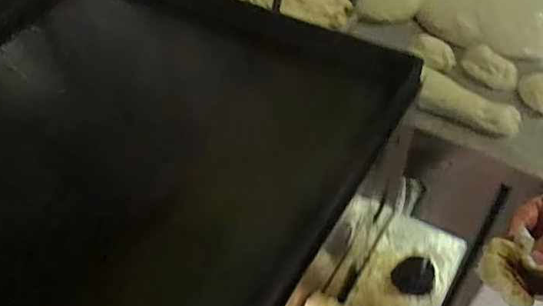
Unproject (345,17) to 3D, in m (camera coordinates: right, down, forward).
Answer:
(0.130, -0.237, 0.884)

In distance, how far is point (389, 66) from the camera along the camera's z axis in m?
0.536

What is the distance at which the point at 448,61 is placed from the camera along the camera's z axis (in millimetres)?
957

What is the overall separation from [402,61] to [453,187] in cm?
48.2

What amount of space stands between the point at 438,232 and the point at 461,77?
0.323 meters

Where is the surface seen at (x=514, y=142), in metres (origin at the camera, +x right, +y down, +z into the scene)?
(0.420, -0.018, 0.866)

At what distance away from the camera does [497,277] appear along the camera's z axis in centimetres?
43.8

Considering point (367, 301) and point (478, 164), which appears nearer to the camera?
point (367, 301)

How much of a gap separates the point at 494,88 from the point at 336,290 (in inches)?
18.83

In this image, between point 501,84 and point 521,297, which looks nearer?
point 521,297

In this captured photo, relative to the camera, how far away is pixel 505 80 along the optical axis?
0.865 meters

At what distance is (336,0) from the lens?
0.890m

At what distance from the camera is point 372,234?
2.277 ft

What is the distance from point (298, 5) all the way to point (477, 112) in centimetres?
35.8

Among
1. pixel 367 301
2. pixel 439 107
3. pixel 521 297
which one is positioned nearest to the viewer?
pixel 521 297

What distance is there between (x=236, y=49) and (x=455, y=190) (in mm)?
524

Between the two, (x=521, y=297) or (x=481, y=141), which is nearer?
(x=521, y=297)

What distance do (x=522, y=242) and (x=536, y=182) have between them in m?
0.574

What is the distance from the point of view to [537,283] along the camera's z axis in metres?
0.444

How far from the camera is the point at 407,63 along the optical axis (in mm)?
524

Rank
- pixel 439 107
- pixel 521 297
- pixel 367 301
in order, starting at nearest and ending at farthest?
pixel 521 297 < pixel 367 301 < pixel 439 107

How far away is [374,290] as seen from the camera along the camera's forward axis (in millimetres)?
644

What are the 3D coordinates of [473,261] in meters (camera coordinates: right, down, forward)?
(0.280, 0.149, 0.689)
